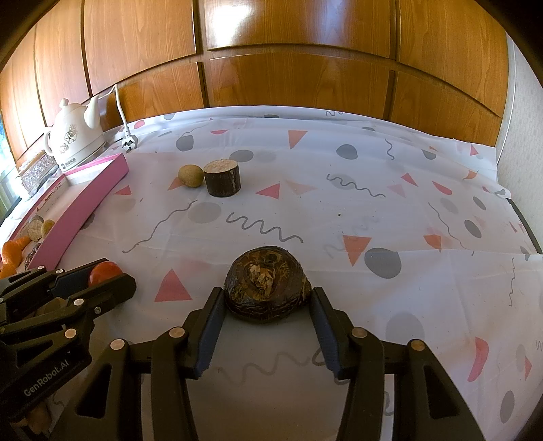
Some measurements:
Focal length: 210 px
**Does the dark cut stub seen at (266, 284) measure less than 63 mm from side to side?
A. No B. Yes**
B

**Farther one, the tan round fruit seen at (191, 175) or the dark cut stub seen at (266, 284)?
A. the tan round fruit B. the dark cut stub**
A

**how far away is the red tomato from the camera in this shot
A. 180 mm B. 112 mm C. 69 mm D. 43 mm**
B

**Taking depth into account, what's the distance between the dark cut stub seen at (266, 284) and the tan round fruit seen at (191, 175)?
A. 595 mm B. 149 mm C. 297 mm D. 1190 mm**
B

